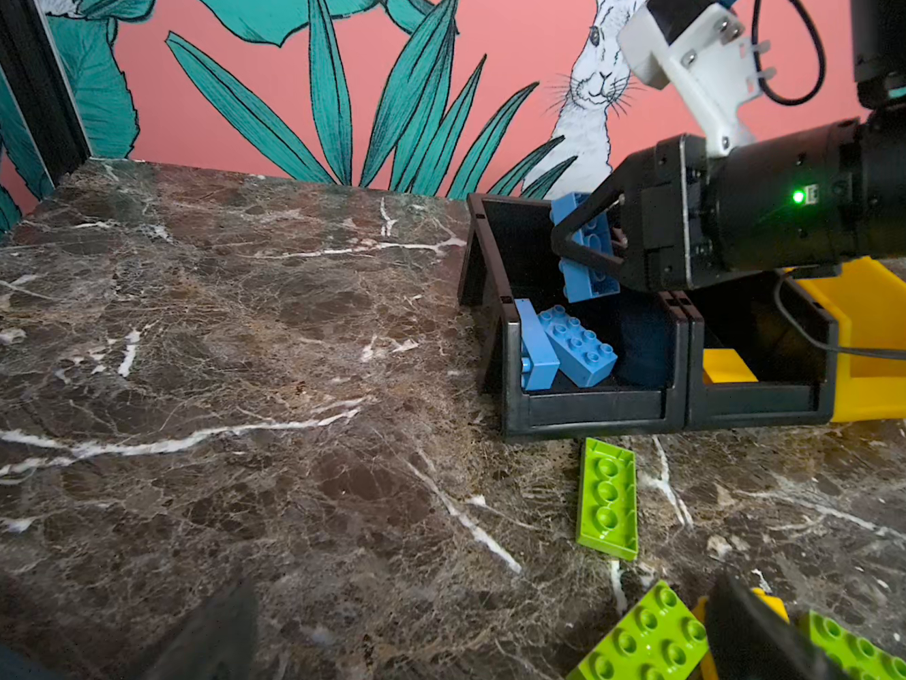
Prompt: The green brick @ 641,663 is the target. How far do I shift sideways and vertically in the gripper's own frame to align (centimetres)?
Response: 7.4 cm right, 12.3 cm down.

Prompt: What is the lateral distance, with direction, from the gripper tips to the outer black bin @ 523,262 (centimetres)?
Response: 4.5 cm right.

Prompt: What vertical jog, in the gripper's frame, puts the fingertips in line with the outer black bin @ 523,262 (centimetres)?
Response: 3.7 cm down.

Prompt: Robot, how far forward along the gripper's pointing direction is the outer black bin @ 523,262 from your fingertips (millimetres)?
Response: 322 mm.

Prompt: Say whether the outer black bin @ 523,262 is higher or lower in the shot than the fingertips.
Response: Higher.

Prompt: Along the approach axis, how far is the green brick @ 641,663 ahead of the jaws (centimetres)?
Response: 5.8 cm.

